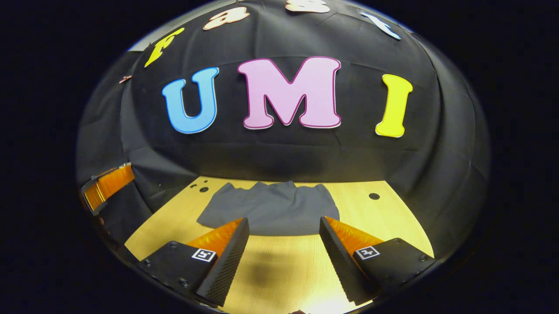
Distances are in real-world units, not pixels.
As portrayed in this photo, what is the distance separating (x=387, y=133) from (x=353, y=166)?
0.784ft

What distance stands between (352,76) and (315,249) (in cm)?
65.3

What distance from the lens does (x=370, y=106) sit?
1.385 ft

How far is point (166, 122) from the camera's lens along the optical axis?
0.488 metres

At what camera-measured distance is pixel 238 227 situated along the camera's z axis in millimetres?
124

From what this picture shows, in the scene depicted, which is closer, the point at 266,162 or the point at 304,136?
the point at 304,136

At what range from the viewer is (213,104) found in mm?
452

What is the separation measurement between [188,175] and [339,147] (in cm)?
85.9

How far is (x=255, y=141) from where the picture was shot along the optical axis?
0.552m

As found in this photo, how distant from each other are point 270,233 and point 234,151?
40.5 centimetres

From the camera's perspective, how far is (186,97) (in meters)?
0.427

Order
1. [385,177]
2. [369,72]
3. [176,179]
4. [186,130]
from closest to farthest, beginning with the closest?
[369,72], [186,130], [385,177], [176,179]

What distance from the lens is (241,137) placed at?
545 mm

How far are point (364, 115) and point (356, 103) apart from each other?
64 millimetres

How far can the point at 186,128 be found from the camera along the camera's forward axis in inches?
19.58

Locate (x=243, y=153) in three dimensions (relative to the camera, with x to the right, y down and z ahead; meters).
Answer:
(-0.158, -0.037, 0.597)

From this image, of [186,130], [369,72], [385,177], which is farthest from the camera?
[385,177]

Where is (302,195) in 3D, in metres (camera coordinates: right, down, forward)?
(0.091, 0.162, 0.553)

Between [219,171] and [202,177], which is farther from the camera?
[202,177]

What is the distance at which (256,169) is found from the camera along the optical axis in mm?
659

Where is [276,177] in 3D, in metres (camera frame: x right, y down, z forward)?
(-0.019, 0.092, 0.680)

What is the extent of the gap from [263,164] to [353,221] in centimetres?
46.2

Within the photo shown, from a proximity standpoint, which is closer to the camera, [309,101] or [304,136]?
[309,101]
